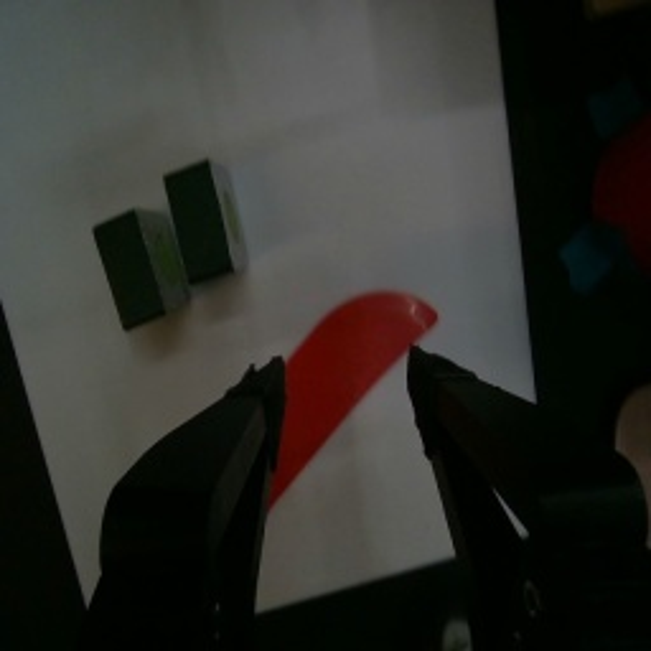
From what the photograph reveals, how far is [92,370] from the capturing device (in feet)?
0.698

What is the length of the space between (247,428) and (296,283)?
0.118m

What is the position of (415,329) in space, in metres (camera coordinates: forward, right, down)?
(0.215, 0.047, 0.001)

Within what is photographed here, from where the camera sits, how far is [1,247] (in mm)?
201

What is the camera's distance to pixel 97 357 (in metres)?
0.212

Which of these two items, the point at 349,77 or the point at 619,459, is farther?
the point at 349,77

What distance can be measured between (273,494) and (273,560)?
0.033m

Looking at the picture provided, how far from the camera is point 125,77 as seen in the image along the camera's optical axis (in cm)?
19.3

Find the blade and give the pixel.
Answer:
[347, 382]

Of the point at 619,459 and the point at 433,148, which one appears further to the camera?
the point at 433,148

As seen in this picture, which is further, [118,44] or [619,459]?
[118,44]

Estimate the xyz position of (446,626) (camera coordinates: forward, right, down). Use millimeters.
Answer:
(239, 72, 137)

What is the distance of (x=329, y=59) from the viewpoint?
0.639 feet

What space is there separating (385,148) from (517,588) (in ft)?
0.529

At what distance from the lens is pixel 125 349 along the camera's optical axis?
213 millimetres

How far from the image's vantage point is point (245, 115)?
7.74 inches

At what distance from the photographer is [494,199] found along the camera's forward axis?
20.7cm

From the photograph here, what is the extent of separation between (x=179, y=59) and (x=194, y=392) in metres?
0.127
